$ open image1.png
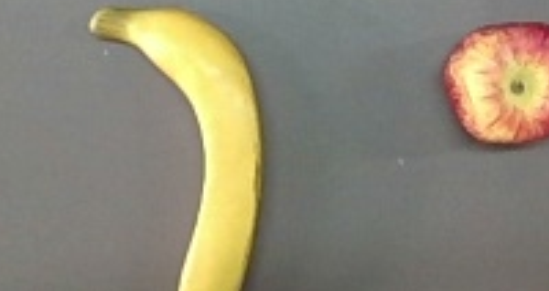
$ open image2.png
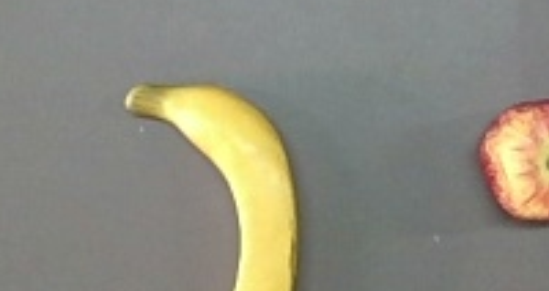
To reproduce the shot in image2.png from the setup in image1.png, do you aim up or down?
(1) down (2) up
2
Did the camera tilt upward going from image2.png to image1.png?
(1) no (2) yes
1
